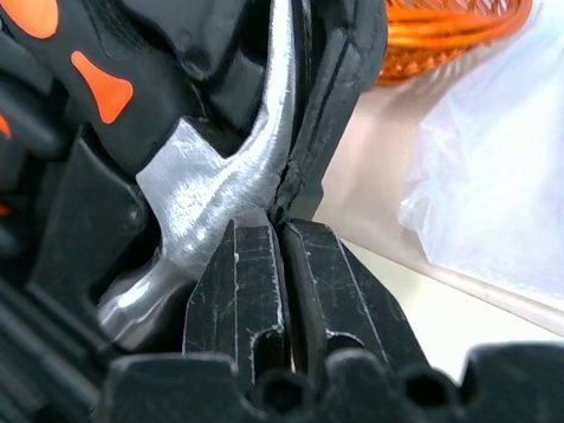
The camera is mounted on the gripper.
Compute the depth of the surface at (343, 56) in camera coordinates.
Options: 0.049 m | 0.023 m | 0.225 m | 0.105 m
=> 0.105 m
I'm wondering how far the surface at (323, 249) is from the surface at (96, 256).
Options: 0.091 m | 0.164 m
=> 0.091 m
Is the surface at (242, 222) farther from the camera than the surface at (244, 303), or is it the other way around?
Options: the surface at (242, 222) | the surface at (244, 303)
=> the surface at (242, 222)
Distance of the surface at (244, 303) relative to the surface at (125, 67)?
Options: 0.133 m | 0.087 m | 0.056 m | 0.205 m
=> 0.087 m
